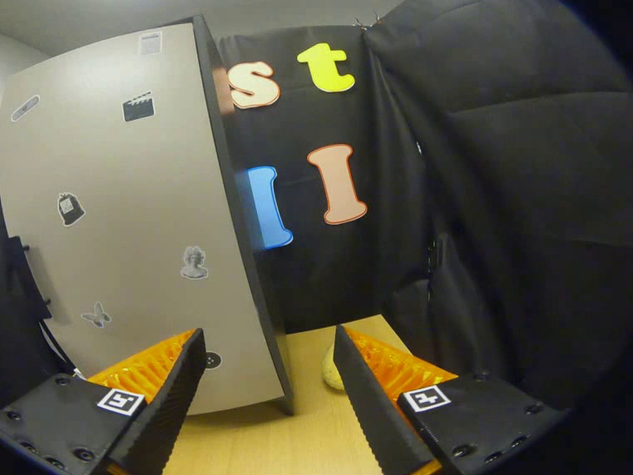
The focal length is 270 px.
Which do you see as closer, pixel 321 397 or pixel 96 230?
pixel 96 230

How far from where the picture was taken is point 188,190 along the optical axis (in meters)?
0.328

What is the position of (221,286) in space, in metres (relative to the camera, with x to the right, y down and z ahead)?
(-0.140, 0.086, 0.373)

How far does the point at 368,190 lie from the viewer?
38.48 inches

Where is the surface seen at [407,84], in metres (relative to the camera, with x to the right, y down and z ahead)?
(0.361, -0.605, 0.768)

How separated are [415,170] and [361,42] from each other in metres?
0.701

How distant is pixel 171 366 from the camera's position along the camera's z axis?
0.095 metres

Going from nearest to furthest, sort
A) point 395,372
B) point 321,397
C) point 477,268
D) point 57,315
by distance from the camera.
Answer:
point 395,372 < point 57,315 < point 321,397 < point 477,268

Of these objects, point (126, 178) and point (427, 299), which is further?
point (427, 299)

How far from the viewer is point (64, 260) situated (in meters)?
0.251

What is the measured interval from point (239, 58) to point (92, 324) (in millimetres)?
1076

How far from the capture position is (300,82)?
2.807ft

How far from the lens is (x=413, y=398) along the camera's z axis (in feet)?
0.241

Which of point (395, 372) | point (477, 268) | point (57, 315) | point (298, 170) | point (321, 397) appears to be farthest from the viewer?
point (298, 170)

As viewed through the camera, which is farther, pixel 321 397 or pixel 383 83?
pixel 383 83

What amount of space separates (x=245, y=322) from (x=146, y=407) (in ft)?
1.173

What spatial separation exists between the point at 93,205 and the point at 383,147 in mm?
938

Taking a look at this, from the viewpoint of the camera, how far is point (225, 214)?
0.363 m

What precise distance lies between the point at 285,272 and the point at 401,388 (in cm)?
87.1

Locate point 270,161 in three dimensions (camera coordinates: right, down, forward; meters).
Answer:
(-0.153, -0.297, 0.871)

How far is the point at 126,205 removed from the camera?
286mm

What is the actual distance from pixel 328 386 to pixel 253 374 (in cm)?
28.4

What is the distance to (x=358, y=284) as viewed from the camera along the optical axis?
105.1 cm
